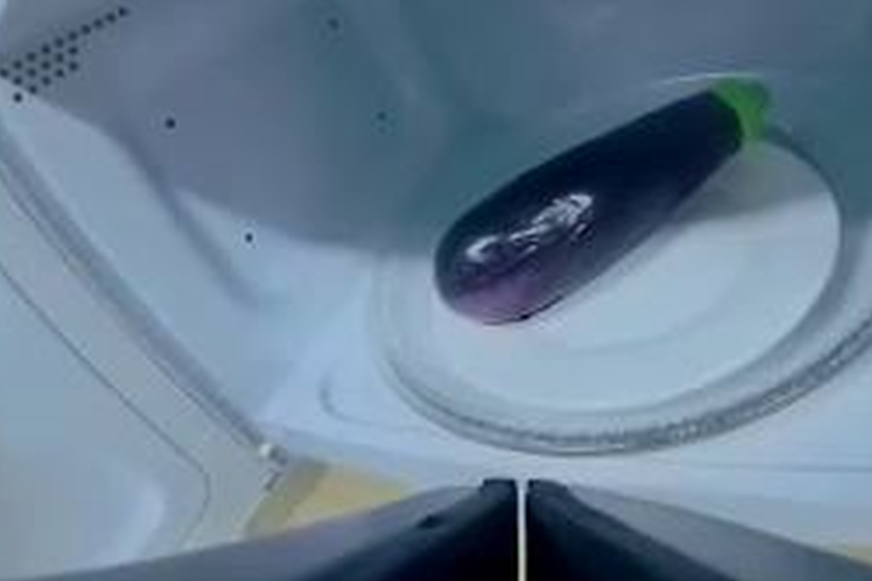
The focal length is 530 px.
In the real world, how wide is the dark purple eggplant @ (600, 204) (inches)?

1.6 inches.

